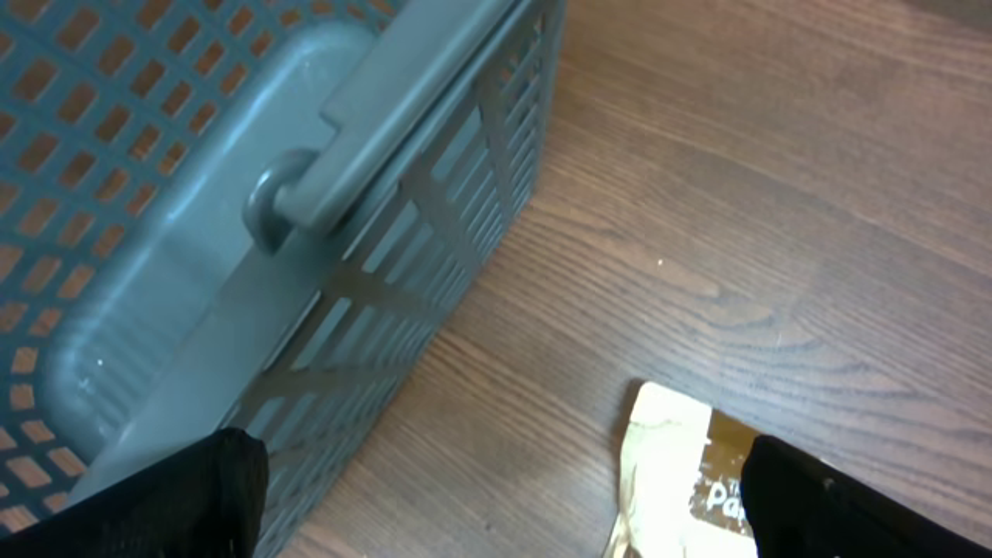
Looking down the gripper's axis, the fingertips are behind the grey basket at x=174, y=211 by 30cm.
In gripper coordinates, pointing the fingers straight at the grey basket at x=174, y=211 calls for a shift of 25cm to the left and 5cm down.
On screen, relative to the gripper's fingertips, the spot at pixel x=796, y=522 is lower.
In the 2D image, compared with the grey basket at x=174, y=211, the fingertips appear lower.
